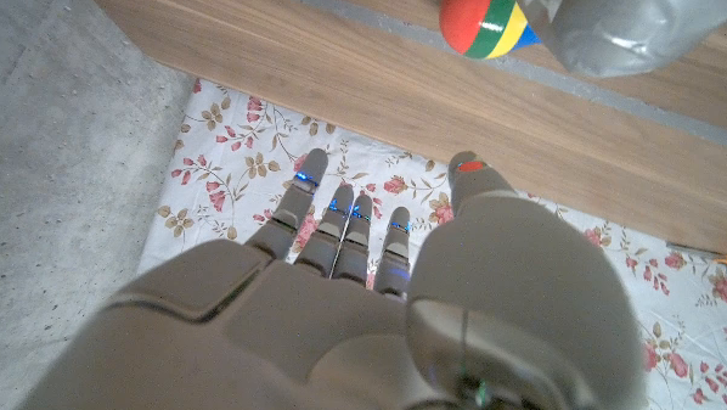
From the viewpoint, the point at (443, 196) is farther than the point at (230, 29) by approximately 17.1 cm.
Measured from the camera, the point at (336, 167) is 54.7 cm away.
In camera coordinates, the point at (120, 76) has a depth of 47.9 cm.
